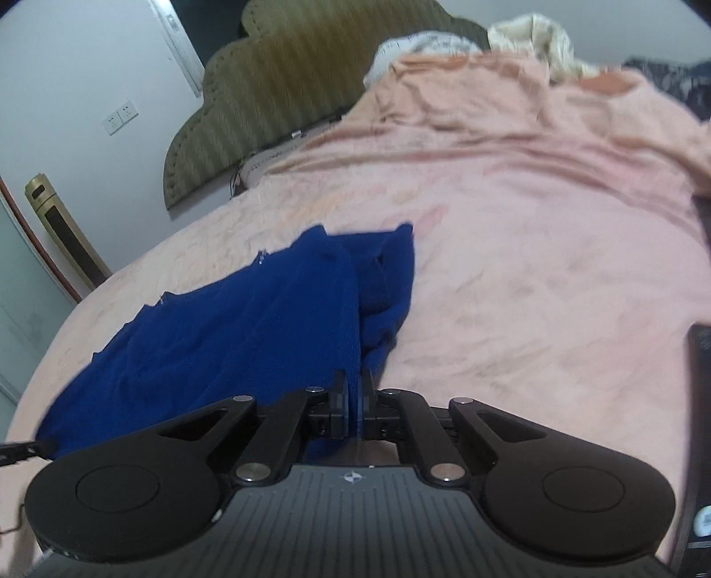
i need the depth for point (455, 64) From the viewpoint of this photo, point (455, 64) is 21.7 in away.
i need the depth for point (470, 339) From the viewpoint of this photo, point (470, 339) is 7.6 in away.
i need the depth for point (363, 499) From the viewpoint of this photo, point (363, 499) is 2.0 in away.
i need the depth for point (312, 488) From the viewpoint of this photo, point (312, 488) is 2.1 in away.
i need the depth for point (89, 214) From the viewpoint of this photo, point (89, 214) is 45.9 in away.
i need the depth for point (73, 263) From the viewpoint of this photo, point (73, 263) is 40.8 in away.
